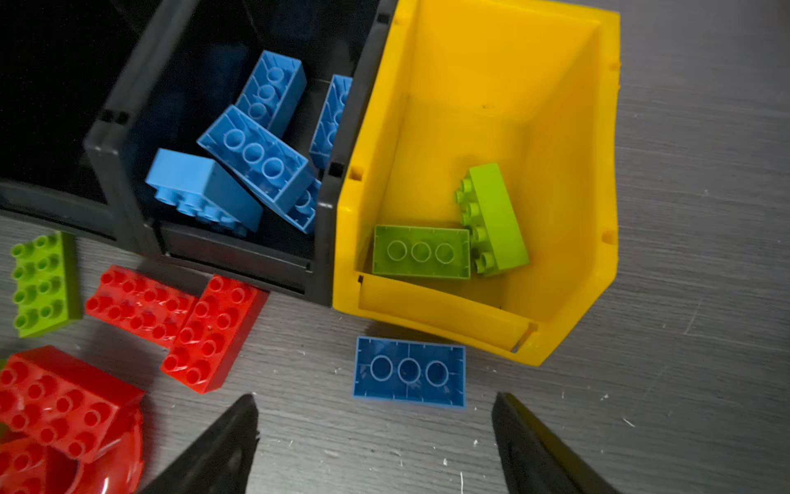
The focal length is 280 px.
Relative to my fingers, the lime green lego at pixel (481, 196) is on my right.
Relative to my fingers, the yellow bin at pixel (498, 79) is on my right.
Relative to my fingers, the blue rectangular studded plastic brick at pixel (401, 371) is on my right.
The axial distance from the jaws to the yellow bin at pixel (498, 79) is 0.16 m.
The camera is separated from the lime green lego at pixel (481, 196) by 0.17 m.
Projected onto the approach axis, the distance from the fingertips to the blue rectangular studded plastic brick at pixel (401, 371) comes to 0.05 m.
